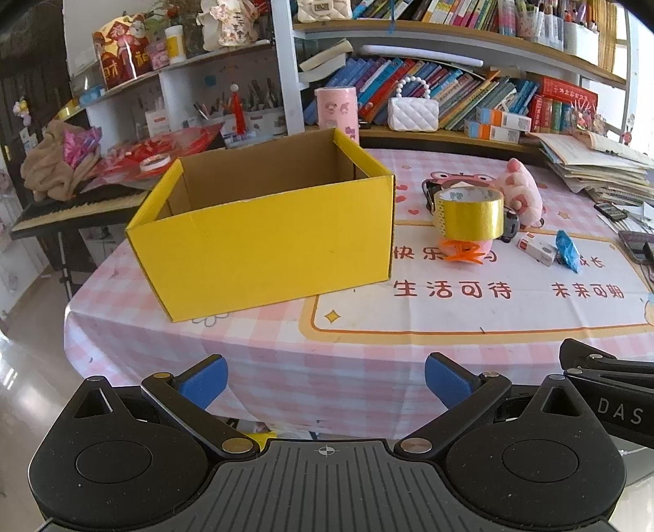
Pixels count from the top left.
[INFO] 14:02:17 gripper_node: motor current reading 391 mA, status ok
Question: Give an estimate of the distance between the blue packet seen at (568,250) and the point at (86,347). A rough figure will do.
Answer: about 731 millimetres

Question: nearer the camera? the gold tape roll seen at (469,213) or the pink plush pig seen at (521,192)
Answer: the gold tape roll

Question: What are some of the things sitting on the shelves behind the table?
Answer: Books, a white quilted handbag, a pink cup

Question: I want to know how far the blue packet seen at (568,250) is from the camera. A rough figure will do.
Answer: about 310 millimetres

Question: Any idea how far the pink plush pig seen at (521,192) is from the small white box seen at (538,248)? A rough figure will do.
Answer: about 93 millimetres

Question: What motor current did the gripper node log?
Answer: 391 mA

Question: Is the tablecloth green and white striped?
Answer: No, the tablecloth has a pink and white checked pattern.

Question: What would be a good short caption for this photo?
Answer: Robot gripper facing a cluttered craft table

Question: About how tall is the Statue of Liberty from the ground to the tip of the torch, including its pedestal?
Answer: It is about 93 metres tall, or roughly 305 feet.

